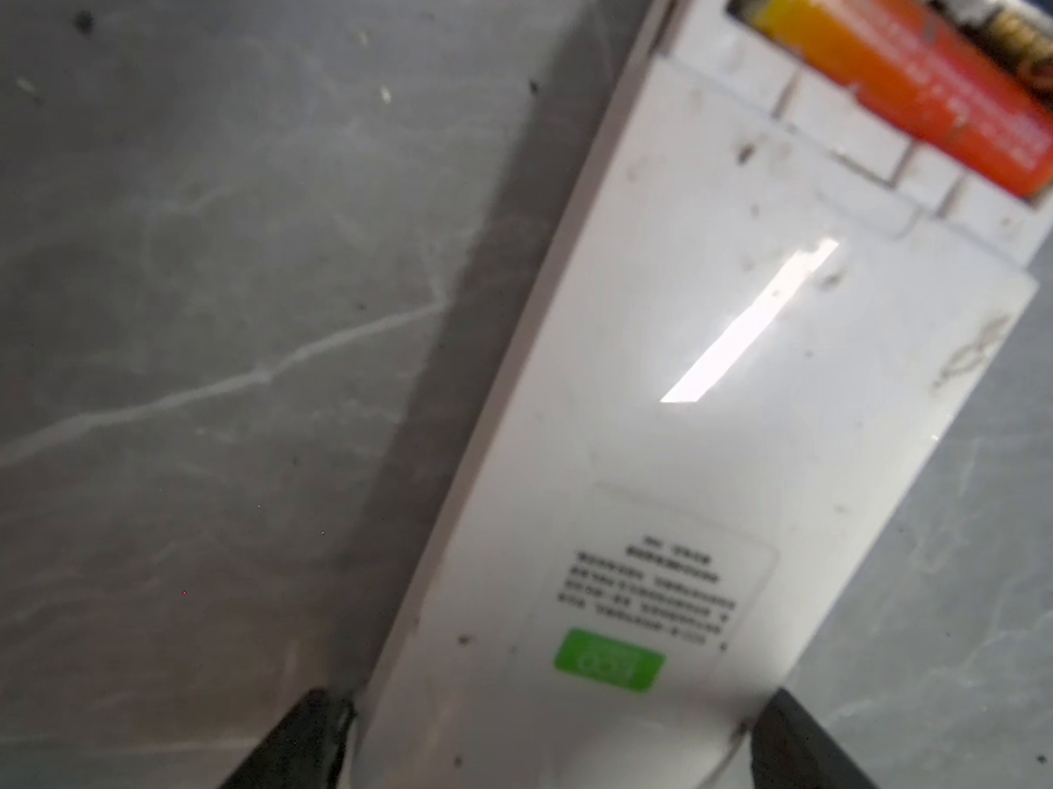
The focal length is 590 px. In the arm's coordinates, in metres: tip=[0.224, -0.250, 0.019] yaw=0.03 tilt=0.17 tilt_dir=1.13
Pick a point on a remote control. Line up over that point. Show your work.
Remote control: at (682, 418)
Spot straight below the gripper: (540, 728)
Error right in the image ≈ 0.018 m
Error up in the image ≈ 0.051 m
Image right, in the arm's axes = (cos(yaw), sin(yaw)) = (cos(0.03), sin(0.03)) = (1.000, 0.030)
Image up, in the arm's axes = (-sin(yaw), cos(yaw)) = (-0.030, 1.000)
Move = error right · image right + error up · image up = 0.018 · (1.000, 0.030) + 0.051 · (-0.030, 1.000) = (0.016, 0.052) m
Target = tip + move = (0.224, -0.250) + (0.016, 0.052) = (0.240, -0.198) m
Length of the move = √(0.016² + 0.052²) = 0.054 m
Lined up before the move (within 0.02 m)? 0.054 ≥ 0.02, so no
